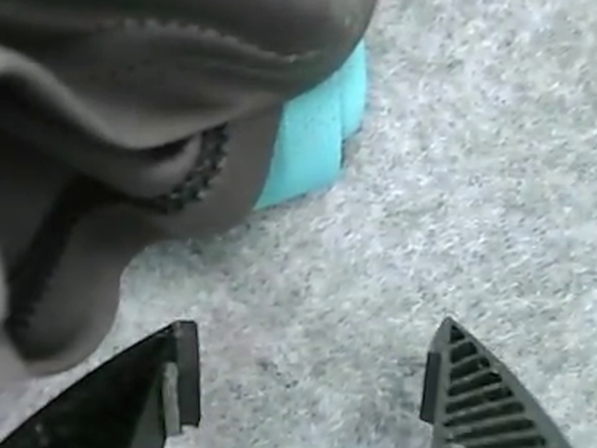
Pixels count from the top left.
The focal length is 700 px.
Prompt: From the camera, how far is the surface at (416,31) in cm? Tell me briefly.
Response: Looks like 14.0 cm.

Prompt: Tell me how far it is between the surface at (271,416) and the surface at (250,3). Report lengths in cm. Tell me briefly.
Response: Best guess: 9.3 cm.

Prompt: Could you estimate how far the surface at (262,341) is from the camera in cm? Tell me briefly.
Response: Roughly 14.2 cm.

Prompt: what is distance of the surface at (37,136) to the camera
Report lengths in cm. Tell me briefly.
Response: 8.8 cm or so.

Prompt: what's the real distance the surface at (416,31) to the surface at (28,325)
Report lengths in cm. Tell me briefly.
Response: Just about 9.1 cm.

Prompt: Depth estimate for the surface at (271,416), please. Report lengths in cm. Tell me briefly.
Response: About 14.4 cm.

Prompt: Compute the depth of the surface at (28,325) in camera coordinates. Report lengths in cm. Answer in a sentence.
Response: It's roughly 9.5 cm from the lens.

